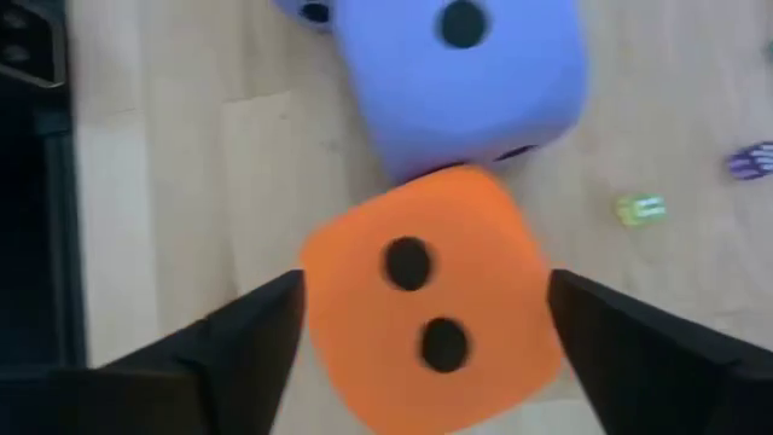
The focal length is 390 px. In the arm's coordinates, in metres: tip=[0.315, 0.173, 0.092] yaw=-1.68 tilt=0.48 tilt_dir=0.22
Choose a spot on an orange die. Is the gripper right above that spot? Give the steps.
Orange die: at (430, 301)
Spot straight below the gripper: (431, 281)
Offset right in the image ≈ 0.000 m
Offset up in the image ≈ -0.006 m
Image right, in the arm's axes = (cos(yaw), sin(yaw)) = (cos(-1.68), sin(-1.68)) = (-0.109, -0.994)
Image up, in the arm's axes = (-sin(yaw), cos(yaw)) = (0.994, -0.109)
Move = offset right · image right + offset up · image up = 0.000 · (-0.109, -0.994) + (-0.006) · (0.994, -0.109) = (-0.006, 0.001) m
New position = tip + move = (0.315, 0.173) + (-0.006, 0.001) = (0.309, 0.174) m
Length of the move = √((-0.006)² + 0.001²) = 0.006 m
Lined up (within 0.02 m)? 0.006 < 0.02, so yes
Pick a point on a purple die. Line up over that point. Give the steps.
Purple die: at (465, 73)
Spot straight below the gripper: (431, 281)
Offset right in the image ≈ 0.013 m
Offset up in the image ≈ 0.069 m
Image right, in the arm's axes = (cos(yaw), sin(yaw)) = (cos(-1.68), sin(-1.68)) = (-0.109, -0.994)
Image up, in the arm's axes = (-sin(yaw), cos(yaw)) = (0.994, -0.109)
Move = offset right · image right + offset up · image up = 0.013 · (-0.109, -0.994) + 0.069 · (0.994, -0.109) = (0.067, -0.020) m
New position = tip + move = (0.315, 0.173) + (0.067, -0.020) = (0.382, 0.153) m
Length of the move = √(0.067² + (-0.020)²) = 0.070 m
Lined up to begin with (within 0.02 m)? 0.070 ≥ 0.02, so no
